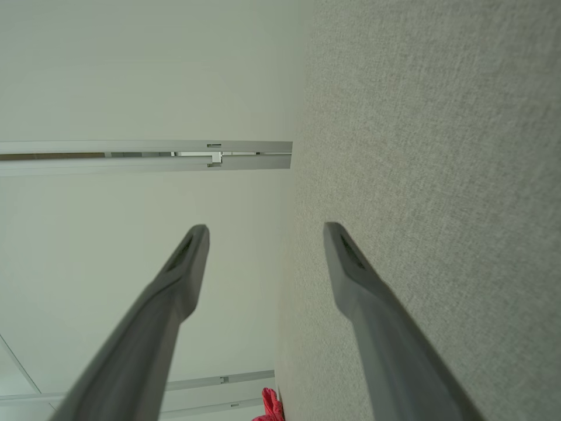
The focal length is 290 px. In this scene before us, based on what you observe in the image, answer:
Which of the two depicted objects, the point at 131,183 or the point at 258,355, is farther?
the point at 258,355

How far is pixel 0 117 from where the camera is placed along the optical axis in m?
0.581

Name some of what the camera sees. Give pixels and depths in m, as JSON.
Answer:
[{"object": "red garment", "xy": [269, 407], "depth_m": 0.583}]

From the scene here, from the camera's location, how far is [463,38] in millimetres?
136

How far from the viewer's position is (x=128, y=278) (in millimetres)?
860

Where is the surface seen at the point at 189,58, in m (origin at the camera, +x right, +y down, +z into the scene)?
(-0.197, -0.329, 0.608)

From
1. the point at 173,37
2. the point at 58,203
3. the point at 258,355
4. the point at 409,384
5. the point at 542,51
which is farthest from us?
the point at 258,355

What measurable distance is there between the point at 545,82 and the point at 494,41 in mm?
30

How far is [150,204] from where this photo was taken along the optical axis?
0.759 meters

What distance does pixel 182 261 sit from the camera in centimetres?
8.9

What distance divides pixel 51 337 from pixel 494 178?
49.08 inches

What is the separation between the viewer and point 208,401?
1138 millimetres

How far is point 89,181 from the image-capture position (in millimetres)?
694

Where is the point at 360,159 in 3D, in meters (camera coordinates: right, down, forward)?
(0.060, -0.038, 0.222)

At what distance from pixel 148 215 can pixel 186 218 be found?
0.103 m

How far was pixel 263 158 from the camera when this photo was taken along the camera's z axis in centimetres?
76.1

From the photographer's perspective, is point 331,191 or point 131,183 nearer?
point 331,191

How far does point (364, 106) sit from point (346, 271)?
164 millimetres
